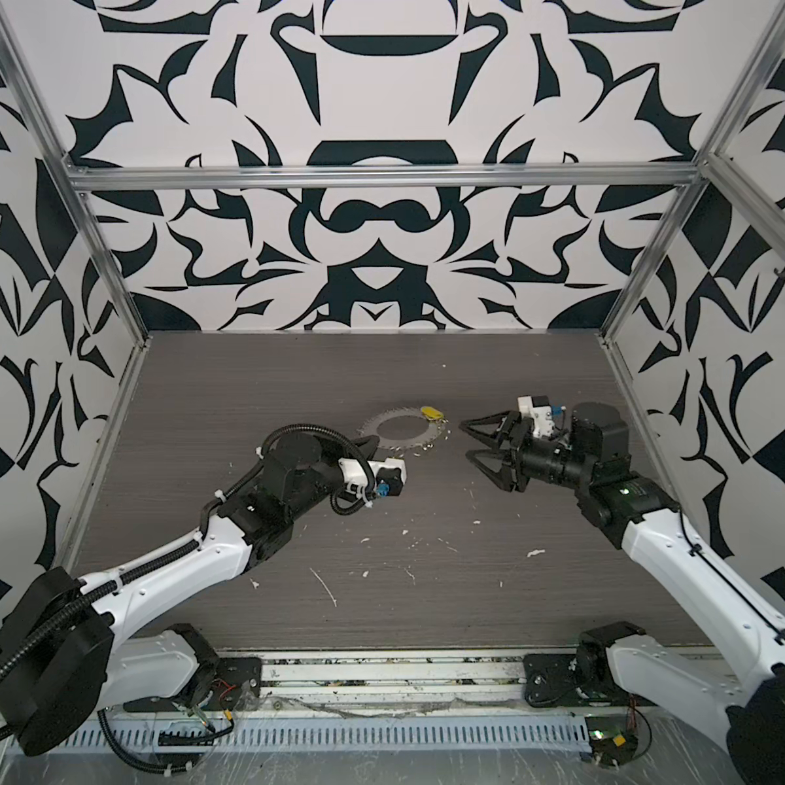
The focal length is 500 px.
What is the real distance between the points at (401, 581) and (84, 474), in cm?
68.9
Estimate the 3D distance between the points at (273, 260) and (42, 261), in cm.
44.0
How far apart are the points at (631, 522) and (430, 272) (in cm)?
73.8
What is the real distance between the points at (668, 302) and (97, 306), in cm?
123.3
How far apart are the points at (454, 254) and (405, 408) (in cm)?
42.8
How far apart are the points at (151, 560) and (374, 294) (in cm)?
83.8
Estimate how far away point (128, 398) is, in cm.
116.2
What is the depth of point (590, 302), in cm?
120.8
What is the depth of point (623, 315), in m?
1.205
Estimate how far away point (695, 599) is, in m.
0.488
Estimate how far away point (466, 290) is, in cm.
118.2
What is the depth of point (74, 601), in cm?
45.3
